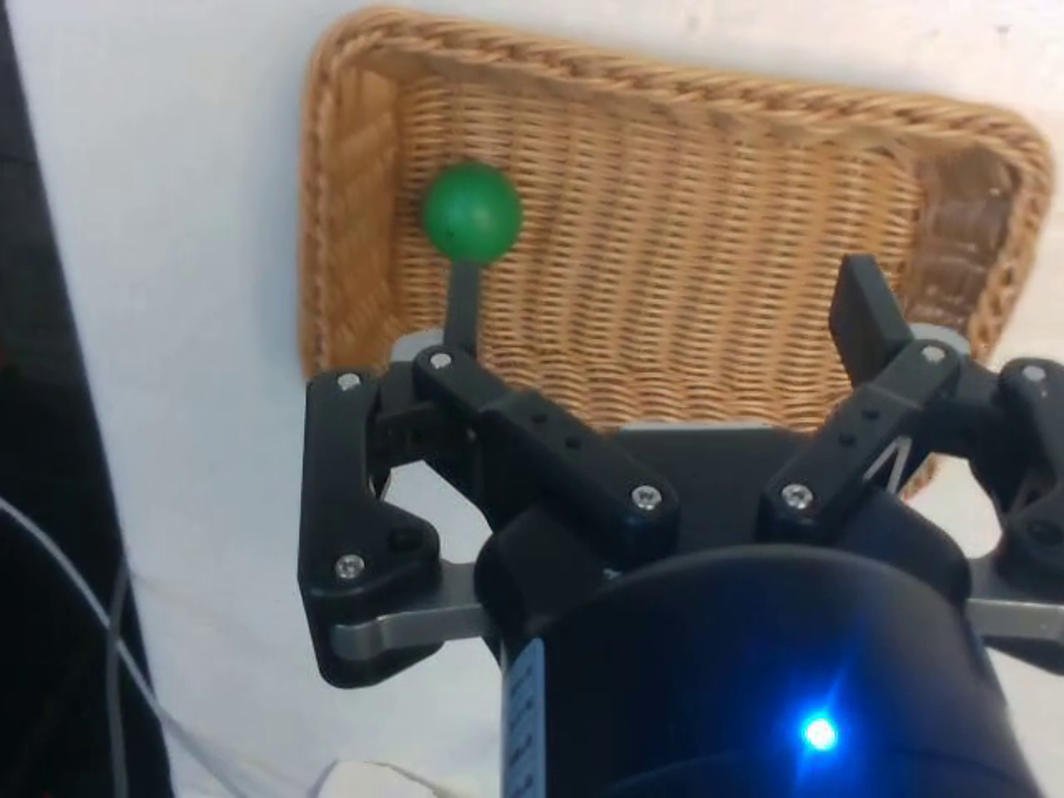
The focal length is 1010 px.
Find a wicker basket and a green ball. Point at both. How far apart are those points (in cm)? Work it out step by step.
Wicker basket: pixel (700, 200), depth ≈ 45.6 cm
Green ball: pixel (471, 215), depth ≈ 42.6 cm
Offset across the image ≈ 10.2 cm
Depth offset = 45.6 − 42.6 = 3.0 cm
Distance = √(offset across the image² + depth offset²) = √(10.2² + 3.0²) = 10.6 cm
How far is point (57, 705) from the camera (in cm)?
104.8
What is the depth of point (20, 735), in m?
1.018
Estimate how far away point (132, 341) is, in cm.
53.9
